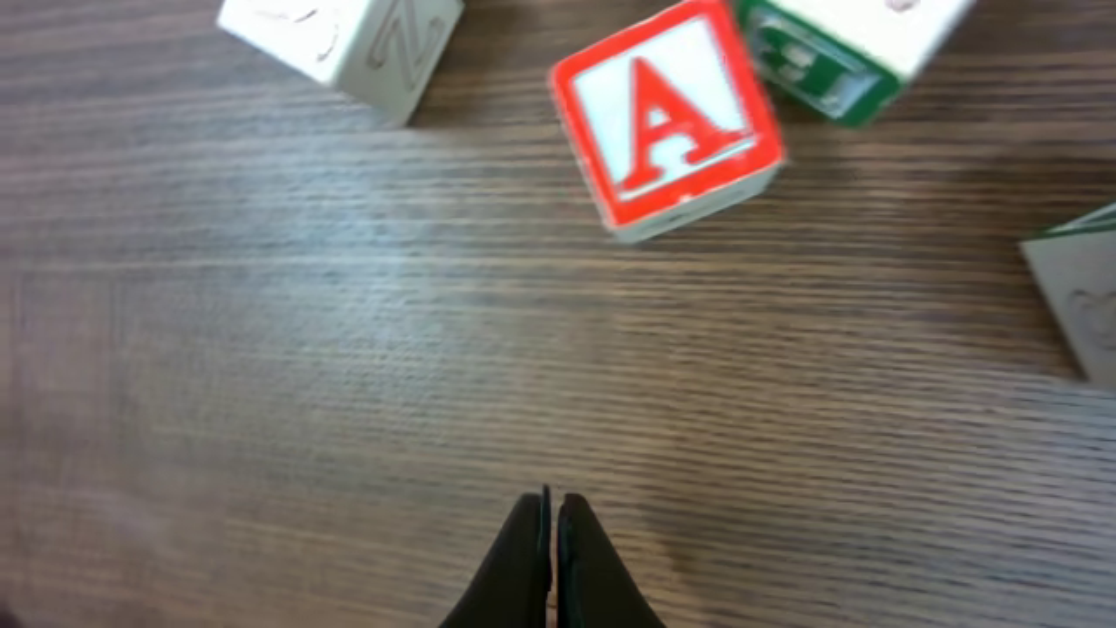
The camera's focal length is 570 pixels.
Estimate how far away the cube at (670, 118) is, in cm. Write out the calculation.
True span ≈ 3.0 cm
Endpoints: (577, 157), (757, 82)
Span in pixels = √((757 − 577)² + (157 − 82)²) = 195 px
Distance = focal length × true span ÷ span in pixels = 570 × 3.0 ÷ 195 = 8.8 cm
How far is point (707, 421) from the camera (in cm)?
12.1
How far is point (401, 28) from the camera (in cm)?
11.1
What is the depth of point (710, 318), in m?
0.119
